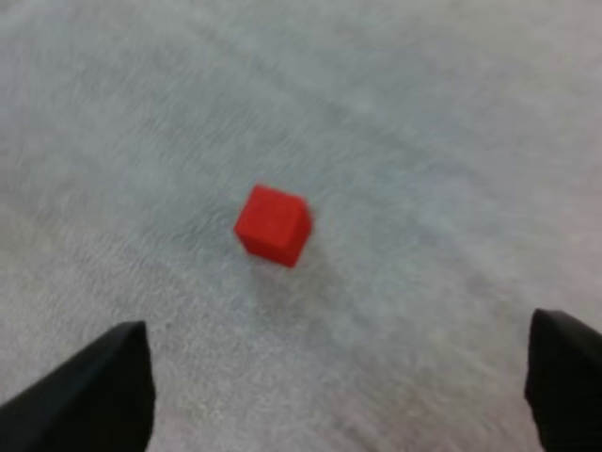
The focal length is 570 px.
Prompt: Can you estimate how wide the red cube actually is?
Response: 53 millimetres

